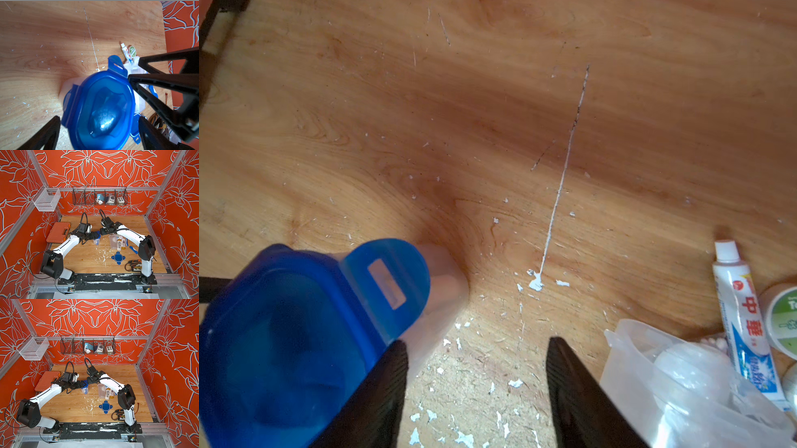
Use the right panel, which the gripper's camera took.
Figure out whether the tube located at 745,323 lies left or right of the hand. For the tube located at 745,323, it's right.
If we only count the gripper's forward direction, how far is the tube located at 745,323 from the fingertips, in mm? 65mm more.
